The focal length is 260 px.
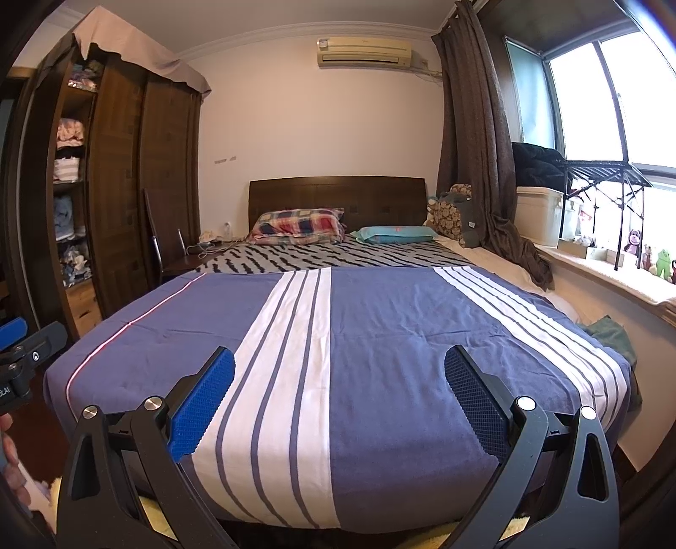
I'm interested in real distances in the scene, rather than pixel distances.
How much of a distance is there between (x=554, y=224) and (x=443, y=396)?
4.271ft

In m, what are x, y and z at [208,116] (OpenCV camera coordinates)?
(-1.218, -1.529, 1.896)

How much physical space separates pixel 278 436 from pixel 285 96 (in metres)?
2.43

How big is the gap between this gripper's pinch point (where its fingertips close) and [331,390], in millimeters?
298

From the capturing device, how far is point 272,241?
1.74 m

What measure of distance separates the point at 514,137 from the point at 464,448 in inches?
77.93

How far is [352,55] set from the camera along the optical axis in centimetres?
160.2

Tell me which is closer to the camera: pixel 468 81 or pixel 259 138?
pixel 468 81

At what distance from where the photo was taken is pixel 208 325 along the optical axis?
61.9 centimetres

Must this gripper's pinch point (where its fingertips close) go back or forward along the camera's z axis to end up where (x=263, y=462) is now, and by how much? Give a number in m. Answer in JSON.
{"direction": "forward", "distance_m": 0.141}

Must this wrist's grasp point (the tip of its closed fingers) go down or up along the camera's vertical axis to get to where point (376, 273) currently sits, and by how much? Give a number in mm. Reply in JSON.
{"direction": "up", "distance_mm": 56}

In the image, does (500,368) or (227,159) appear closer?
(500,368)

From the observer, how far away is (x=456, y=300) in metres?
0.76

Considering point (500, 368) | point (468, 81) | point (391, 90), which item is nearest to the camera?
point (500, 368)

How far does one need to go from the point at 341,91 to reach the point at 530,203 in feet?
5.77

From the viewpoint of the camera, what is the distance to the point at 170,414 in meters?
0.06

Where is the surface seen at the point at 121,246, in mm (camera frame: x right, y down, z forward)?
(-1395, -207, 1247)

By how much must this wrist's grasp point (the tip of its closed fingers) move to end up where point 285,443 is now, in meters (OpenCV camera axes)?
(-0.069, 0.182, 0.161)

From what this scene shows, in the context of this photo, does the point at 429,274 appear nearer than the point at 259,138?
Yes

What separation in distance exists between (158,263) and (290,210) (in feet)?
3.43

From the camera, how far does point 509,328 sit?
55.4 cm

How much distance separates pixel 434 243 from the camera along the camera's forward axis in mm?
1698

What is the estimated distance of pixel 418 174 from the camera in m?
2.05

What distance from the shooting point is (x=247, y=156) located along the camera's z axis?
2.02 m

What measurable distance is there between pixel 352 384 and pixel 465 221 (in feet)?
5.26

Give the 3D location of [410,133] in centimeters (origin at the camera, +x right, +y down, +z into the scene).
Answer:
(63.7, -125.8, 194.4)

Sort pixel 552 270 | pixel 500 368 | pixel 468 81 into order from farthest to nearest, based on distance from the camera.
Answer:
1. pixel 468 81
2. pixel 552 270
3. pixel 500 368
